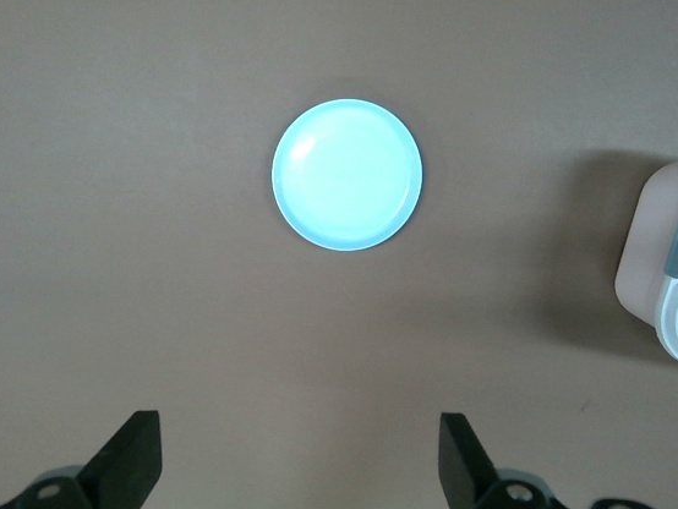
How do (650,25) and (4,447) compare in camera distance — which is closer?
(650,25)

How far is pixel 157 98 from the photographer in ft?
1.954

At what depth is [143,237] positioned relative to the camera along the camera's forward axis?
0.625m

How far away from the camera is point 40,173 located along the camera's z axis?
2.017 feet

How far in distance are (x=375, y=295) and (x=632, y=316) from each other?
338 mm

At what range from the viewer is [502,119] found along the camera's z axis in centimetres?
58.8

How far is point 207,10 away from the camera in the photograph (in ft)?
1.892

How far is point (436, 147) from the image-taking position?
0.596 metres

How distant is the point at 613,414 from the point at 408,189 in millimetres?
419

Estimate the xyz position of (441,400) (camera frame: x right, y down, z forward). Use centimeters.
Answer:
(14.0, 20.1, 65.1)

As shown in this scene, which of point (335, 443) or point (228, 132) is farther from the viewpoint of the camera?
point (335, 443)

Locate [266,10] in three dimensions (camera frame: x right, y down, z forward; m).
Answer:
(-0.089, -0.297, 0.575)

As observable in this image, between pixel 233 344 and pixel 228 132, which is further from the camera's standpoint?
pixel 233 344

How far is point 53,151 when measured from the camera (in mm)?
609

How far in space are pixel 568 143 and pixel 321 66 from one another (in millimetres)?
320

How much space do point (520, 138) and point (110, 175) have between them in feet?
1.724

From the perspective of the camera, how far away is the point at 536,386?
64.4 centimetres

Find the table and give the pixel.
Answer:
(299, 464)
